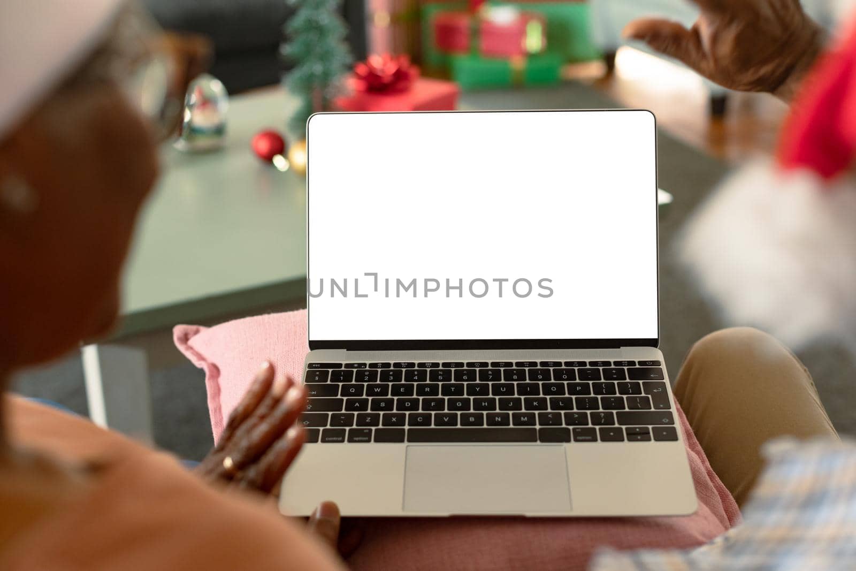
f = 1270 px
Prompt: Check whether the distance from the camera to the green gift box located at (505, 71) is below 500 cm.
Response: Yes.

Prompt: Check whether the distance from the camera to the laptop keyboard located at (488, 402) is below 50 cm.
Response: No.

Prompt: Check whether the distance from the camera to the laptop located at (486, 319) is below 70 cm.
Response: No.

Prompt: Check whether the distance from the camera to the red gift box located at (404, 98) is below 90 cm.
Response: No.

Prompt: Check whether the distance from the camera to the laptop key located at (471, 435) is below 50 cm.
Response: No.

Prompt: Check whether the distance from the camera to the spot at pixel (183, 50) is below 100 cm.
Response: Yes.

